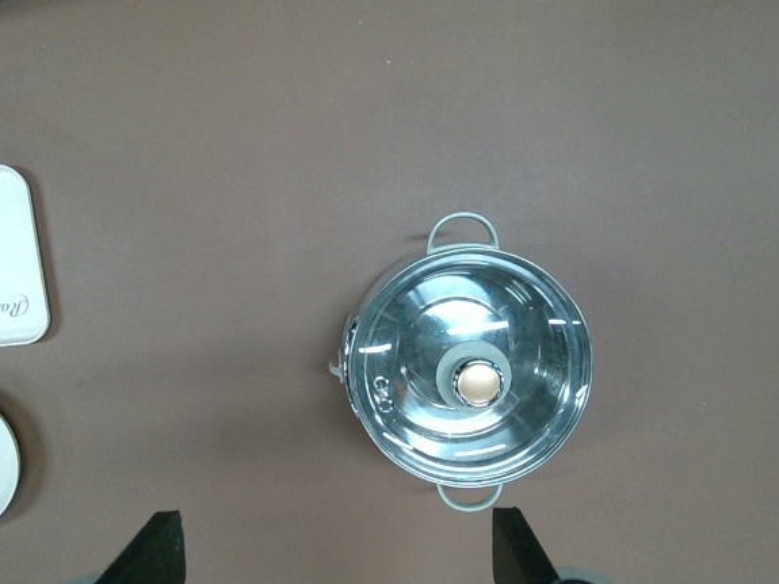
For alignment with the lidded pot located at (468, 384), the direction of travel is right.
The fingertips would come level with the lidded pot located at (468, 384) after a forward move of 30.6 centimeters.
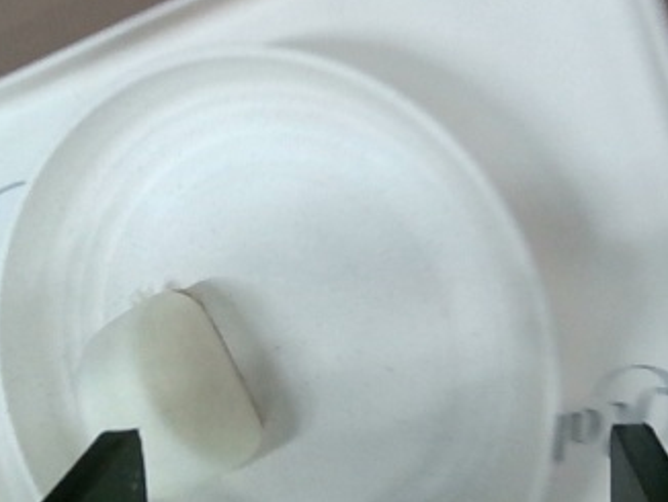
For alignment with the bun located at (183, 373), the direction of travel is left.
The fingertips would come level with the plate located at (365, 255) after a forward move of 9.7 centimeters.
